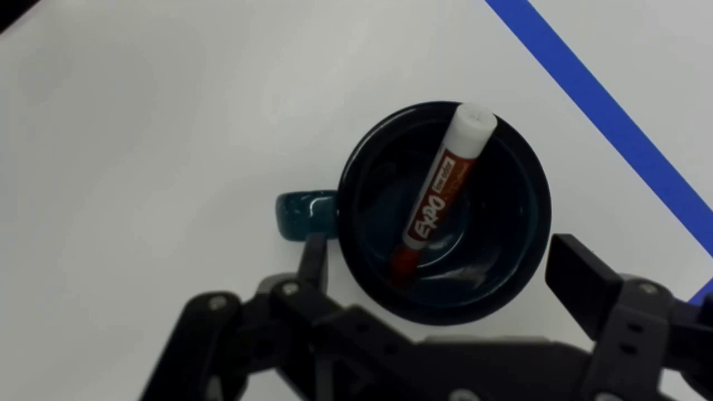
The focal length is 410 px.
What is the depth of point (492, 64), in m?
0.281
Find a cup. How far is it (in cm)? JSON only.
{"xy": [481, 255], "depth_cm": 21.6}
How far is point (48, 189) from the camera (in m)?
0.260
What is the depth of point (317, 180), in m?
0.275
